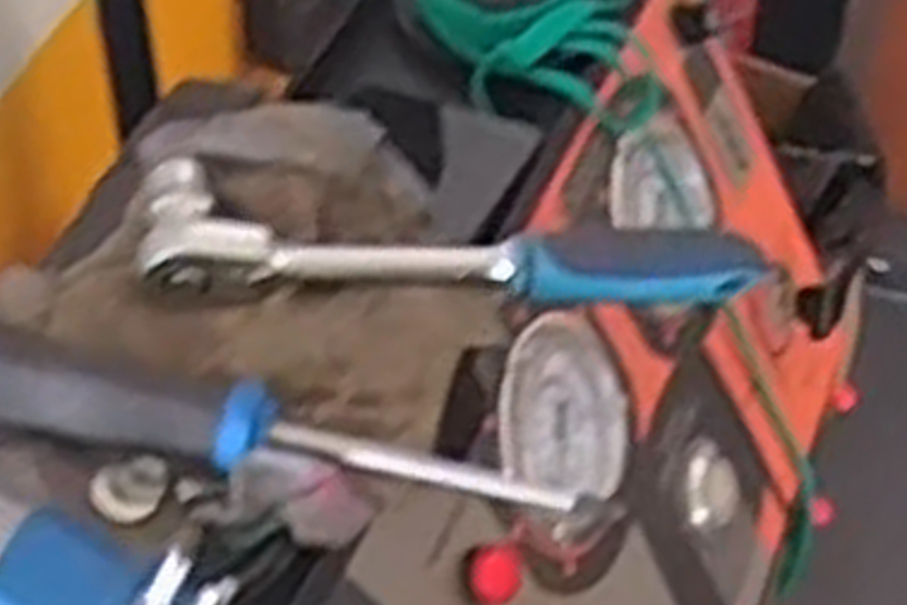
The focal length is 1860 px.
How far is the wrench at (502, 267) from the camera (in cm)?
56.6
